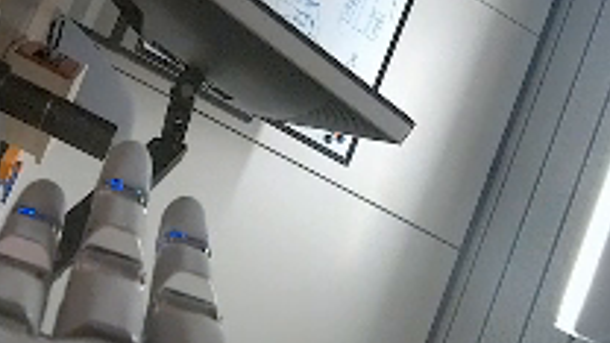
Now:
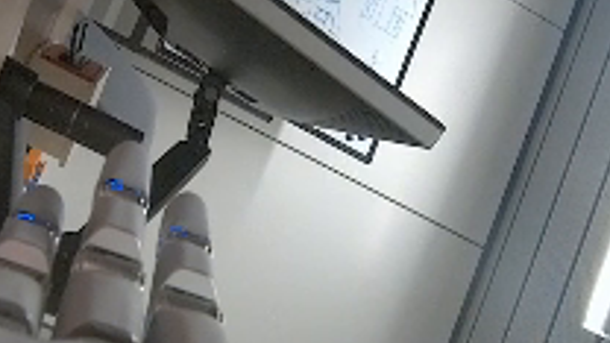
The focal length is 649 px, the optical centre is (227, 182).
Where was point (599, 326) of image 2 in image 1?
[571, 327]
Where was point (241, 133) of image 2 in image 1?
[219, 133]
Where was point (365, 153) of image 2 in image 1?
[343, 155]
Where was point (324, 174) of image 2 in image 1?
[303, 176]
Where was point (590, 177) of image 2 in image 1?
[564, 180]
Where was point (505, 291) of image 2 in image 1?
[481, 292]
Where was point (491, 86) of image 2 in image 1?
[468, 89]
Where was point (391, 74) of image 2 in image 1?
[369, 76]
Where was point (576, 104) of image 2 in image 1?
[550, 108]
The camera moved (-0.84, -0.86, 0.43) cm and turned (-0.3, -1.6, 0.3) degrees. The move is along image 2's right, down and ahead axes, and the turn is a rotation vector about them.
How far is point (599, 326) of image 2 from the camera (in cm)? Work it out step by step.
Same point in image 1: (571, 327)
Lens distortion: small, but non-square pixels can throw off triangulation
Depth by eye: about 169.1 cm
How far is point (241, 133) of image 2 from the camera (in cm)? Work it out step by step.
Same point in image 1: (219, 133)
Lens distortion: small
With the camera's turn undone = (219, 133) rotated by (0.3, 1.6, -0.3) degrees = (237, 130)
Parallax in x = 237 - 241 = -4 px, too small to triangulate
Depth by eye: about 230.8 cm
